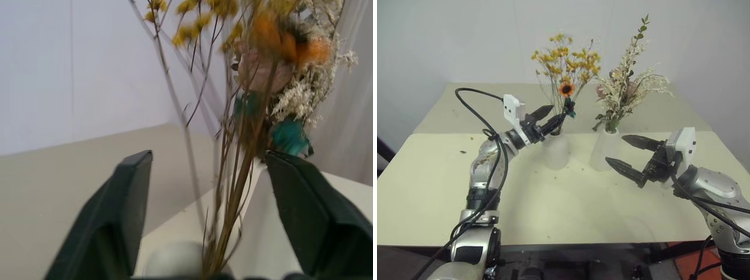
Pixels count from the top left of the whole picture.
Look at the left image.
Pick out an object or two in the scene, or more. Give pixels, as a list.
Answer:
- stems (233, 192)

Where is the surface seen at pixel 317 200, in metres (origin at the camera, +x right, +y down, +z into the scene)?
(0.039, 0.018, 0.067)

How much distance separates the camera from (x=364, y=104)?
1.020 meters

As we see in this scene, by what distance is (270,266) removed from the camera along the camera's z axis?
0.224 meters

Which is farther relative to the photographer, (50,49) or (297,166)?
(50,49)

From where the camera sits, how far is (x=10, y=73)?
17.83 inches

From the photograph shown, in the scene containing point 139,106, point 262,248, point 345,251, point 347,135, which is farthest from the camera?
point 347,135

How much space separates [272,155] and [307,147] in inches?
3.87

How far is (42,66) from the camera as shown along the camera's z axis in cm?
49.5

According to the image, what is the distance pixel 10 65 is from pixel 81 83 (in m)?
0.153

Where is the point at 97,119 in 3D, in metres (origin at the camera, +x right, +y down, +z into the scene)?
(-0.252, -0.059, 0.645)

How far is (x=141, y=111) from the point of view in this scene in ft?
2.543

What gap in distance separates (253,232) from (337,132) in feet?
3.599

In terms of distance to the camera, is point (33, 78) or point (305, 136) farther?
point (33, 78)

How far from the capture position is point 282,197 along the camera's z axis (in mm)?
89

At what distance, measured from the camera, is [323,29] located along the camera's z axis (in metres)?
0.155

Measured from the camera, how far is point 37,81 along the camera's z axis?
496mm

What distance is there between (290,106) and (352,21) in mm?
1203
